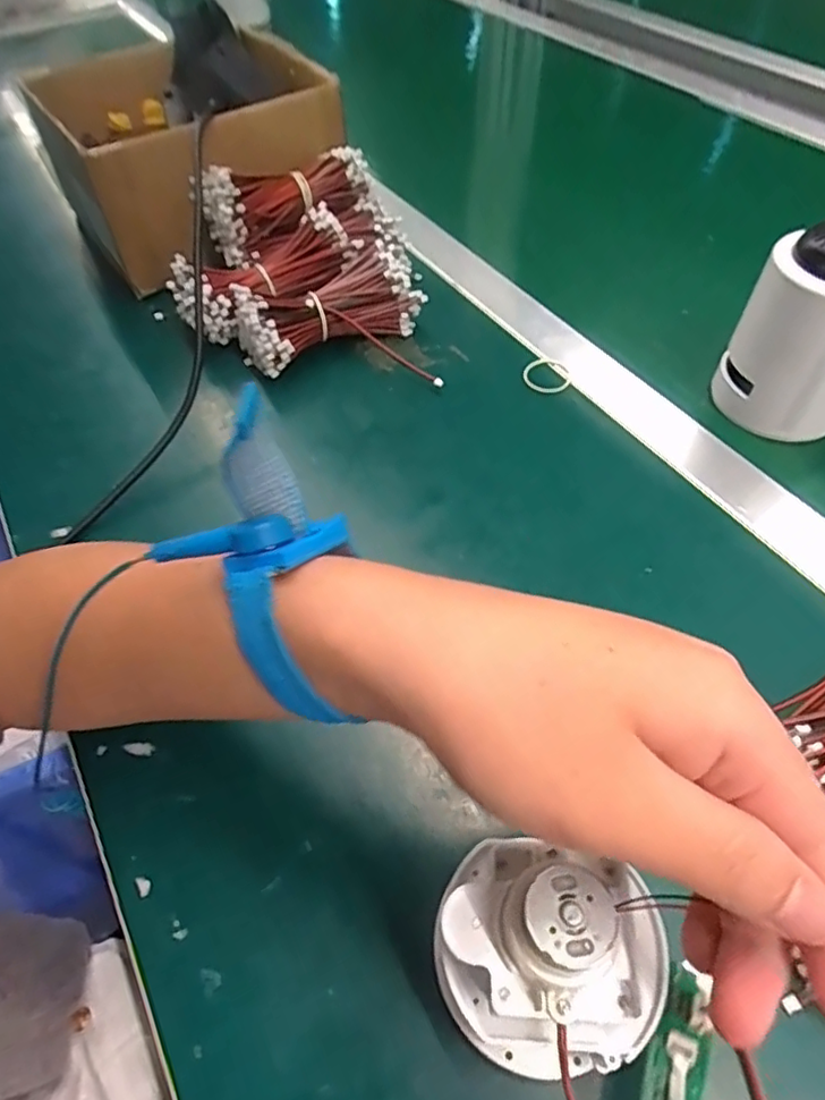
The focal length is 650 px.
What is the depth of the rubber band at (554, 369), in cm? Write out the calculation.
Edge pixels: (521, 375), (570, 376)
Real size ≈ 3.3 cm
Apparent size = √((570 - 521)² + (376 - 375)²) = 49 px
Distance from the camera = focal length × real size / apparent size = 650 × 3.3 / 49 = 43.8 cm
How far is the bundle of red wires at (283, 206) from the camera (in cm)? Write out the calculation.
Edge pixels: (204, 214), (370, 189)
Real size ≈ 12.5 cm
Apparent size = √((370 - 204)² + (214 - 189)²) = 168 px
Distance from the camera = focal length × real size / apparent size = 650 × 12.5 / 168 = 48.4 cm
